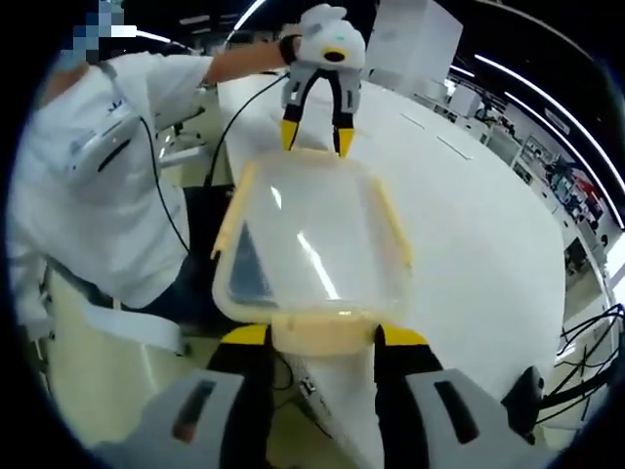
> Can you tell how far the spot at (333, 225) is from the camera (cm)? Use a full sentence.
The spot at (333, 225) has a depth from the camera of 17.3 centimeters.
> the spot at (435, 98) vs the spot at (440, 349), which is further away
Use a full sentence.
Between the spot at (435, 98) and the spot at (440, 349), the object deeper in the scene is the spot at (435, 98).
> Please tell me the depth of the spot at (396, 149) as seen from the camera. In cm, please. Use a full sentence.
In this image, the depth of the spot at (396, 149) is roughly 34.8 centimeters.
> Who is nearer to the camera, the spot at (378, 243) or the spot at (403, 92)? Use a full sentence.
Of the spot at (403, 92) and the spot at (378, 243), the one nearer the lens is the spot at (378, 243).
